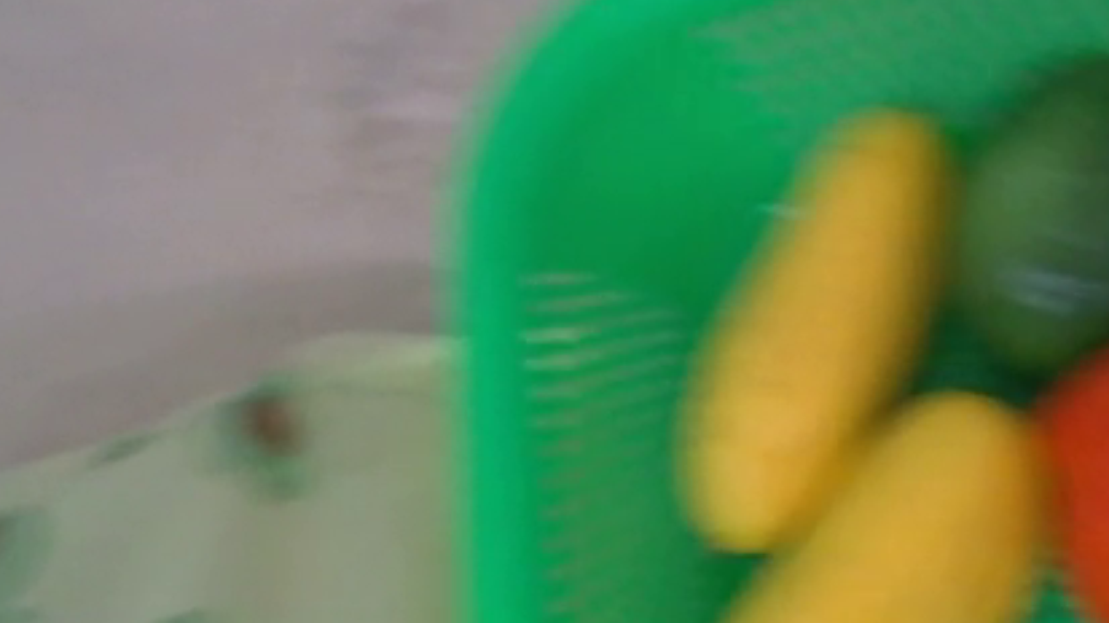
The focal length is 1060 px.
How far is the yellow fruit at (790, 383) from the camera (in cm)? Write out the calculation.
Physical size ≈ 11.9 cm
Edge pixels: (706, 532), (936, 131)
Size in the image = √((936 − 706)² + (532 − 131)²) = 462 px
Distance from the camera = focal length × physical size ÷ size in the image = 1060 × 11.9 ÷ 462 = 27.3 cm
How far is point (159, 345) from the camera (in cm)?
43.6
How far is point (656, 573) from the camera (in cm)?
27.5
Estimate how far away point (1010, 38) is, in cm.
26.0
